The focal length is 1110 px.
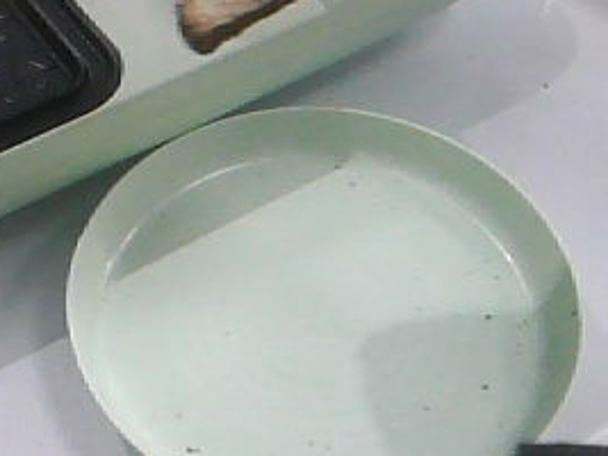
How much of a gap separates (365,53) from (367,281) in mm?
134

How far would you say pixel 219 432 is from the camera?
0.384 meters

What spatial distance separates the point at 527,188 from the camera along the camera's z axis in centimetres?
47.3

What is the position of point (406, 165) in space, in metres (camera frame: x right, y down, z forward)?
(0.042, -0.026, 0.465)

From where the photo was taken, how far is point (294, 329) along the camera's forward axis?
41.5 cm

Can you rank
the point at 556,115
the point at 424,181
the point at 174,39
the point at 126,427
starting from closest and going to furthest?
the point at 126,427 → the point at 174,39 → the point at 424,181 → the point at 556,115

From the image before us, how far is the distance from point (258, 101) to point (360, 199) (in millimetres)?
71

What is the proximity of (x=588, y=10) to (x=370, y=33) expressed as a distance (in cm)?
12.7

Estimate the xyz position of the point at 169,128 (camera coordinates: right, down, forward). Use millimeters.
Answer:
(-53, -39, 438)

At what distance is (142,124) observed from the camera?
16.78 inches

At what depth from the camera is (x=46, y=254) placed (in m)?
0.436

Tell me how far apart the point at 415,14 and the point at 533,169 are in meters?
0.083

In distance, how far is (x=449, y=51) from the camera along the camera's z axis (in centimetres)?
52.4

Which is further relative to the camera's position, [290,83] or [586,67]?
[586,67]

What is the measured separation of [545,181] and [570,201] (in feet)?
0.045

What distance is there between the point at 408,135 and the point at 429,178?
19 millimetres

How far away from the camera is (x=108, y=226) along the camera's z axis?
1.394ft

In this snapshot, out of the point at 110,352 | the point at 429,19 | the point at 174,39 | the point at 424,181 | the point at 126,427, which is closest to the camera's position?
the point at 126,427

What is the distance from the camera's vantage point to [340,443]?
1.266 ft

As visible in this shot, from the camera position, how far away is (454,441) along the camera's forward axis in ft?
1.279

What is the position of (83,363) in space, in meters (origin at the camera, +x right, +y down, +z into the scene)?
(-0.076, 0.047, 0.379)

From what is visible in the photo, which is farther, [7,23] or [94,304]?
[7,23]

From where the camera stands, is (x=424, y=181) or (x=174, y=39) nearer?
(x=174, y=39)
